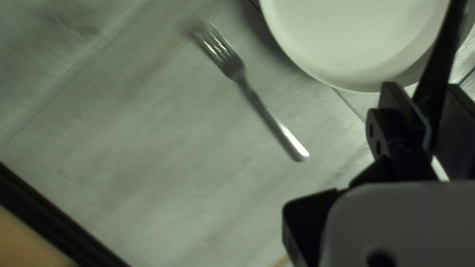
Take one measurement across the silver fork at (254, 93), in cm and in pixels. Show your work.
Real size ≈ 18.9 cm
Edge pixels: (197, 23), (307, 158)
Apparent size = √((307 − 197)² + (158 − 23)²) = 174 px
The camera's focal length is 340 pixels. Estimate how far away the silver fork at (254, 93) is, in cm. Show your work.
Distance = focal length × real size / apparent size = 340 × 18.9 / 174 = 36.9 cm
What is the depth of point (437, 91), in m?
0.146
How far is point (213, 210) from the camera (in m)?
0.375
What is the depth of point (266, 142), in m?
0.375
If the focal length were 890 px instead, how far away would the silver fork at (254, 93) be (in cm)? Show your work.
Distance = focal length × real size / apparent size = 890 × 18.9 / 174 = 96.7 cm
